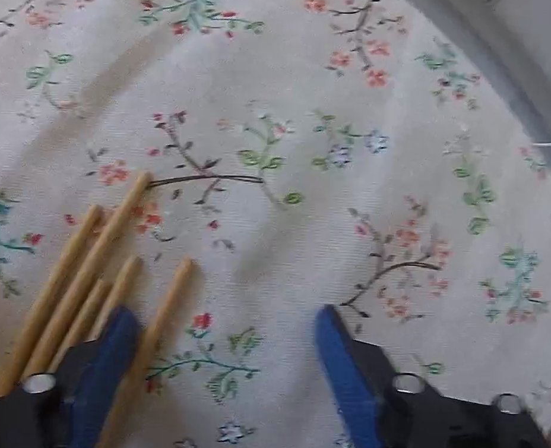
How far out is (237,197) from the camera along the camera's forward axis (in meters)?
0.128

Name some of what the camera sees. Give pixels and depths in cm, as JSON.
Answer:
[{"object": "floral tablecloth", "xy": [230, 84], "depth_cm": 13.4}]

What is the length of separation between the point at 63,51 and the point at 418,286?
0.571ft

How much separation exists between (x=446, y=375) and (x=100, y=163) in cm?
16.3

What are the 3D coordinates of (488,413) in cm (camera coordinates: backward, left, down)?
(-6.9, -5.4, 4.5)

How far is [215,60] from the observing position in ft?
0.439

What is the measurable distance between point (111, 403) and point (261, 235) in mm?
74

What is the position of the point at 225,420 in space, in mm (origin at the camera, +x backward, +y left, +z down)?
(-114, 16, 69)

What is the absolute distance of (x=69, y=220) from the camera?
0.112 meters

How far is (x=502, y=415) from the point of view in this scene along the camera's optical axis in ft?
0.213

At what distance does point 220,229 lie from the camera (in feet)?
0.409

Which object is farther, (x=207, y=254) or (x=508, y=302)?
(x=508, y=302)

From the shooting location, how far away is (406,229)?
14.1 centimetres

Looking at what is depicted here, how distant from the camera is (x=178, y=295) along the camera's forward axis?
0.118m

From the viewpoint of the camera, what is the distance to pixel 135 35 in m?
0.128

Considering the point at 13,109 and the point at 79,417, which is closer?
the point at 79,417

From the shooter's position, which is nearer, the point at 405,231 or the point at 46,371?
the point at 46,371

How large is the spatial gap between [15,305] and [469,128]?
209mm
